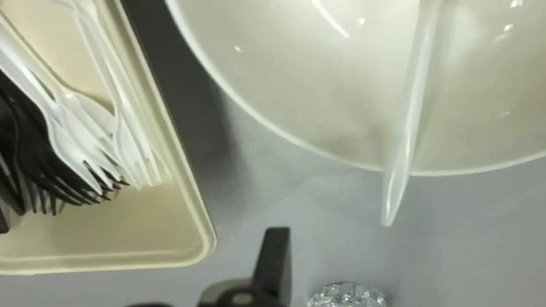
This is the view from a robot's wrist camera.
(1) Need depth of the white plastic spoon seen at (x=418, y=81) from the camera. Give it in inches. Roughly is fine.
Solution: That's 9 in.
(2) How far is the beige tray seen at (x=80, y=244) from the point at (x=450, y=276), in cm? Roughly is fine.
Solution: Somewhere around 24 cm.
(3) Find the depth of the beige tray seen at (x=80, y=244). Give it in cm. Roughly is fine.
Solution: The beige tray seen at (x=80, y=244) sits about 32 cm away.
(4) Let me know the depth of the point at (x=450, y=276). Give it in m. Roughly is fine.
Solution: It's 0.37 m away.
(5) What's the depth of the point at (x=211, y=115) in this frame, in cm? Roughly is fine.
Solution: It's 29 cm away.
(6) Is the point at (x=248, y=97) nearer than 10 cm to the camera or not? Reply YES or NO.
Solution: NO
